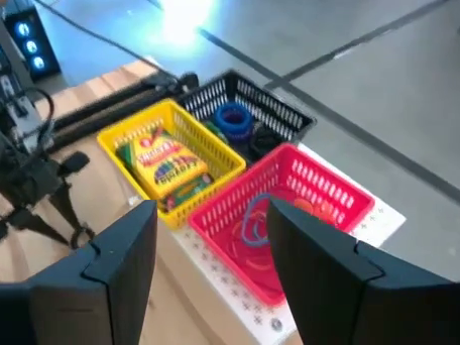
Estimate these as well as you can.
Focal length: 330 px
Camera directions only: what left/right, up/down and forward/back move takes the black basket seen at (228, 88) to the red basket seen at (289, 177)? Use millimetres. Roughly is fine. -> 60 right; 127 down; 99 back
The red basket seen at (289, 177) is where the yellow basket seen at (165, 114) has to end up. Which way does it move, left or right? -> right
